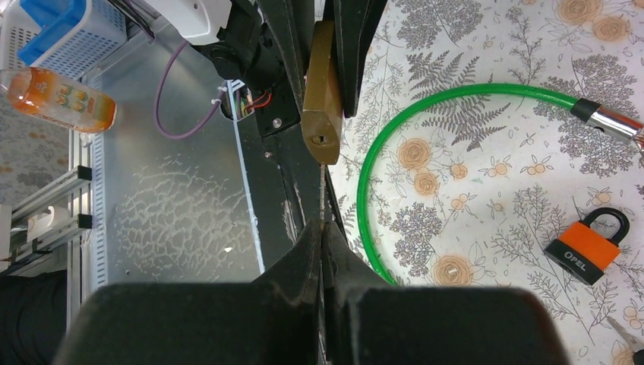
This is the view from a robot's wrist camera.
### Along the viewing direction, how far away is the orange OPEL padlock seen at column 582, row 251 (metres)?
0.299 metres

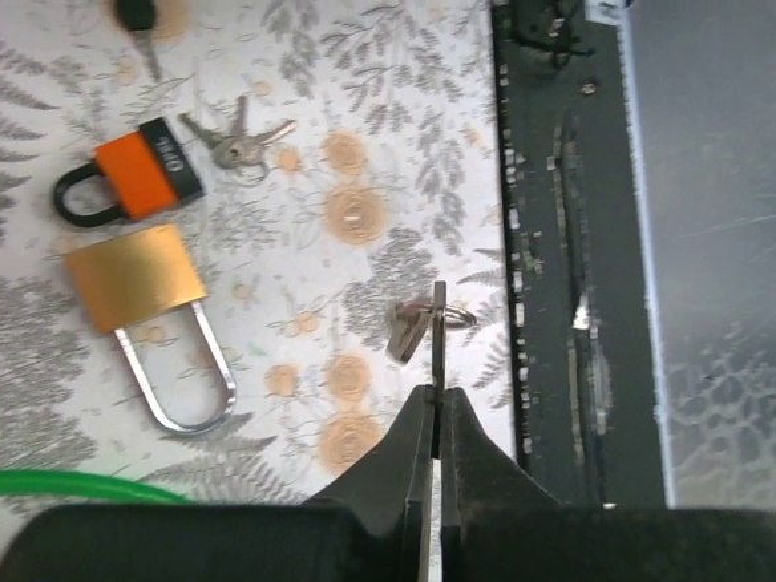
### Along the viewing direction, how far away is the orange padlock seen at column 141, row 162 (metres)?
0.306 metres

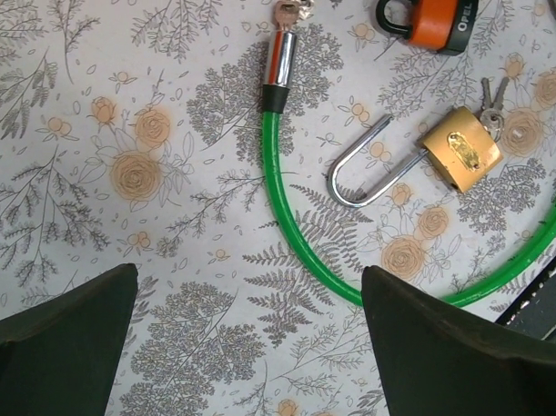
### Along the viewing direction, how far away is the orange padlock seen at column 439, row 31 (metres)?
0.291 metres

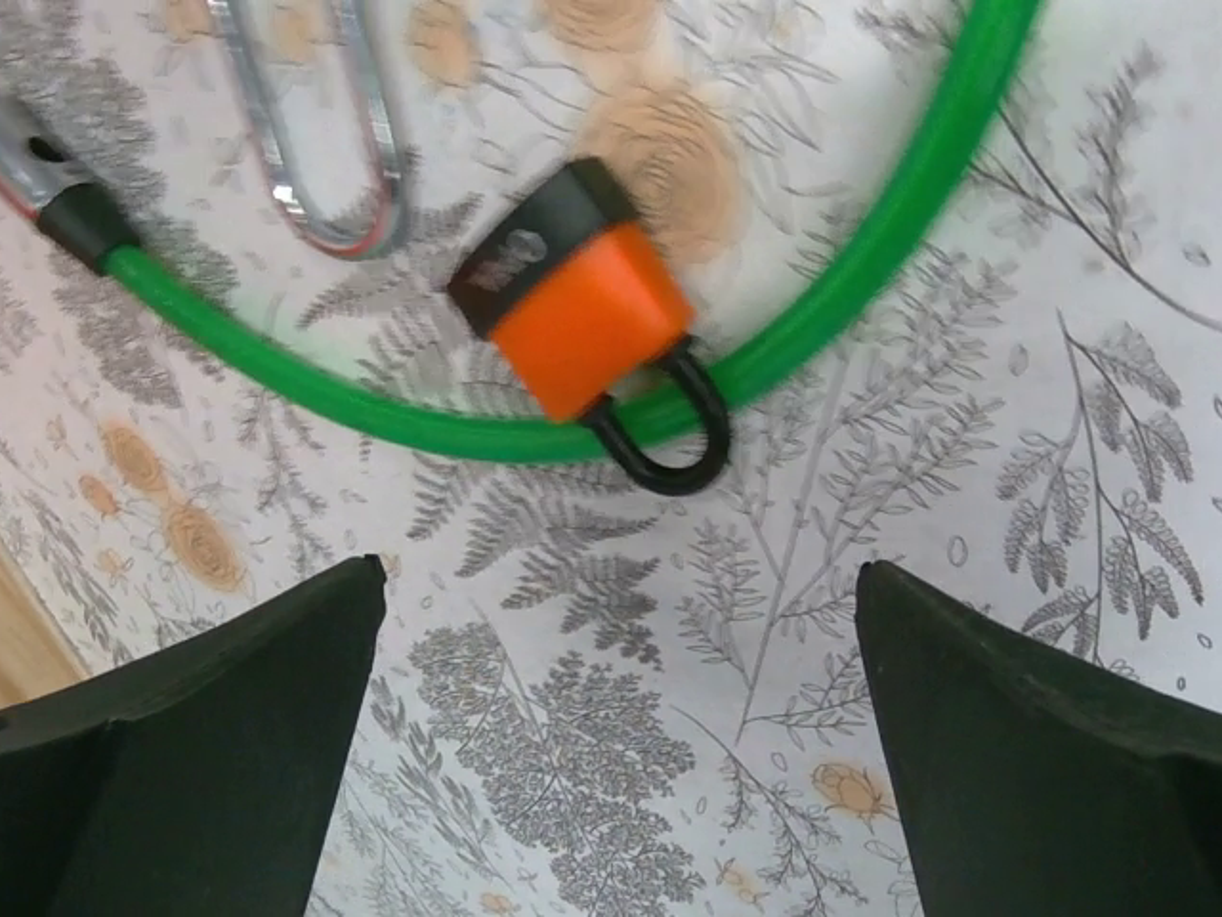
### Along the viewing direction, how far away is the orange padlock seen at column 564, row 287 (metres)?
0.170 metres

